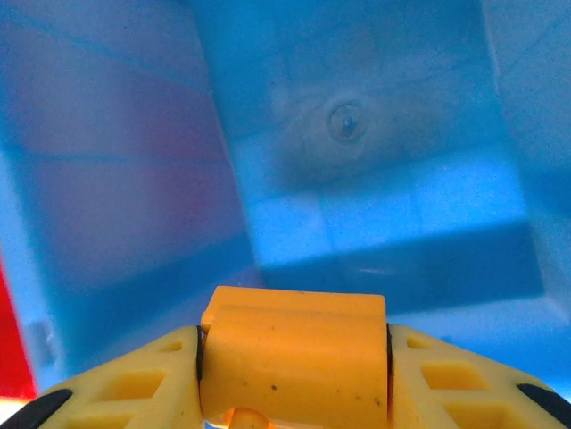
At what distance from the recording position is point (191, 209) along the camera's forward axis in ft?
0.472

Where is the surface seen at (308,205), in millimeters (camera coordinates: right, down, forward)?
(10, -4, 172)

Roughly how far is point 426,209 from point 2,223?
150 millimetres

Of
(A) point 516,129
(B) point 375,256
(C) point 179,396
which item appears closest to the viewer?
(C) point 179,396

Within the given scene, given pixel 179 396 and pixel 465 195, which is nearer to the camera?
pixel 179 396

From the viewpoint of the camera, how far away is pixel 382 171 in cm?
16.0

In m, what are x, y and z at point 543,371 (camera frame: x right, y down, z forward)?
(0.110, 0.068, 0.149)

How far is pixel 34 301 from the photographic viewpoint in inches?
3.29

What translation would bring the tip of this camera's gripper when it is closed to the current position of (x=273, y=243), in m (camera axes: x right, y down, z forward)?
(-0.009, -0.021, 0.087)

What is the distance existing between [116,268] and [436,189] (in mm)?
130

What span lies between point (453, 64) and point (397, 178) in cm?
5.2

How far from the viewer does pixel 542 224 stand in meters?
0.141

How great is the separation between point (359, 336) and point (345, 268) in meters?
0.096

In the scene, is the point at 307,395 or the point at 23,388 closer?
the point at 307,395

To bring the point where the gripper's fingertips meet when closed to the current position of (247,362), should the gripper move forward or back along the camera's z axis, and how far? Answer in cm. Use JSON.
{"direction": "back", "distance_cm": 1.8}

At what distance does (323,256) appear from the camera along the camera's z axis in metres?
0.173

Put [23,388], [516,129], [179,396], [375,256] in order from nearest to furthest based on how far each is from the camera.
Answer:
[179,396] < [516,129] < [375,256] < [23,388]

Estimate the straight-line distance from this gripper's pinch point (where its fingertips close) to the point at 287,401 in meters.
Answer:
0.020

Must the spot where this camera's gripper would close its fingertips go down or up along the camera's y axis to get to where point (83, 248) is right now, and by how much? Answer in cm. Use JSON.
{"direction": "up", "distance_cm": 2.6}

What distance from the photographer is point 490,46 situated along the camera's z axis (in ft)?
0.457

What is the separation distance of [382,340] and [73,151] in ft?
0.314

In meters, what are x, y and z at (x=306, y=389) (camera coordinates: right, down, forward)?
(0.004, 0.037, 0.073)

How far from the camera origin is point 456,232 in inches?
6.03

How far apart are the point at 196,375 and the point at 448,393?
0.046 m

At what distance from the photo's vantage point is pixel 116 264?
104mm

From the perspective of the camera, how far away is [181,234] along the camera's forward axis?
13.5 cm
